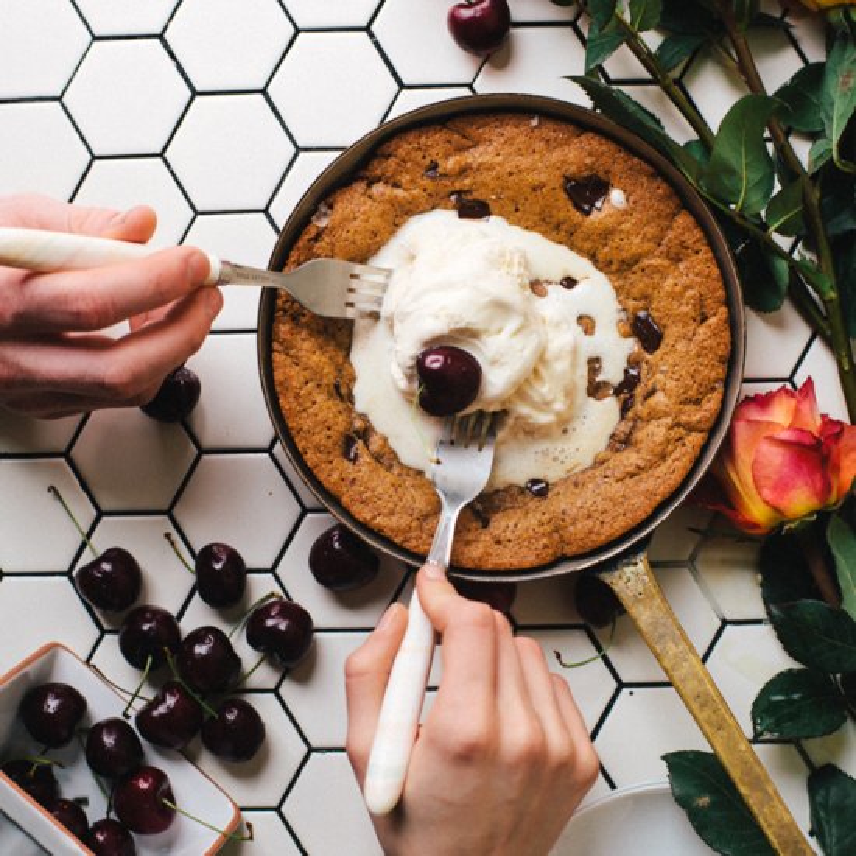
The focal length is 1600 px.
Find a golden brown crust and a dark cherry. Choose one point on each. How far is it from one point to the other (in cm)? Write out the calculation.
Golden brown crust: pixel (536, 204), depth: about 66.9 cm
Dark cherry: pixel (447, 380), depth: about 61.9 cm
Offset in the image plane: about 8.4 cm
Depth offset = 66.9 - 61.9 = 5.0 cm
Distance = sqrt(offset in the image plane^2 + depth offset^2) = sqrt(8.4^2 + 5.0^2) = 9.8 cm
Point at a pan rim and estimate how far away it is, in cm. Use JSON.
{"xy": [584, 122], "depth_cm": 66.4}
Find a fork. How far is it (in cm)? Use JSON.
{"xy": [419, 635], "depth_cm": 58.1}
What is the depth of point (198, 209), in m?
0.703
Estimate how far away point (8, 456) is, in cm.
71.3
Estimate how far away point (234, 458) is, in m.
0.703
